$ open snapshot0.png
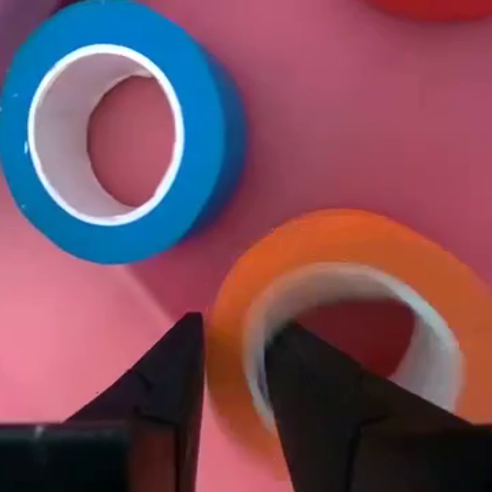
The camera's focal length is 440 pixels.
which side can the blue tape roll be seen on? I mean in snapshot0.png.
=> Left
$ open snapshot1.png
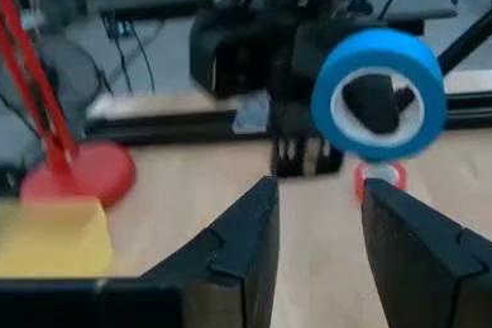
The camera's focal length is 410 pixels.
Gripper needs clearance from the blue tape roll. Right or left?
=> Left
